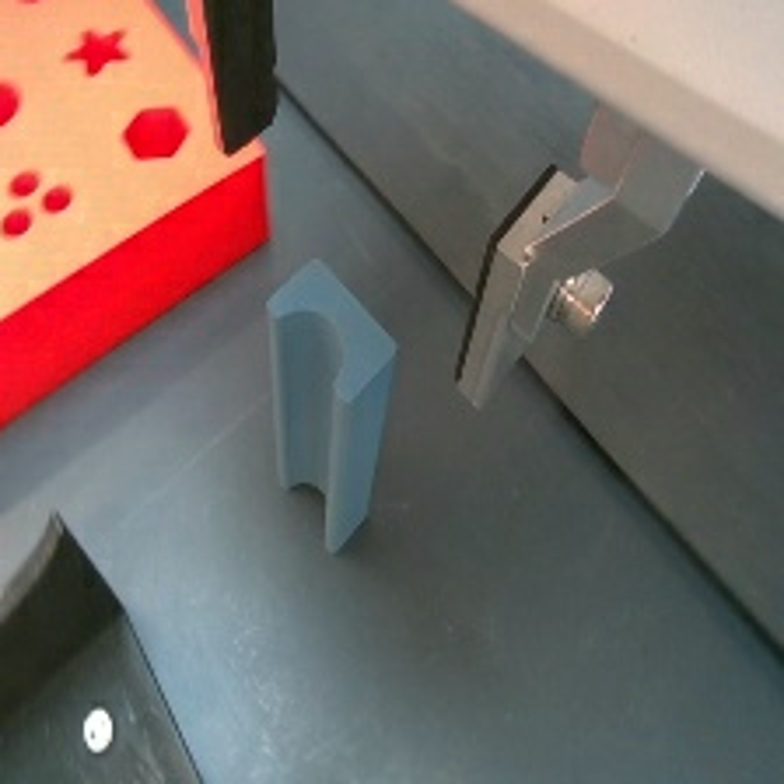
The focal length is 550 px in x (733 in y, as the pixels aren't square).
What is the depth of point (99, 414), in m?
0.270
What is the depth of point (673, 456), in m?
0.243
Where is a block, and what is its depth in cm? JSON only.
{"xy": [337, 435], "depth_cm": 17.7}
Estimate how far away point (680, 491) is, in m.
0.242
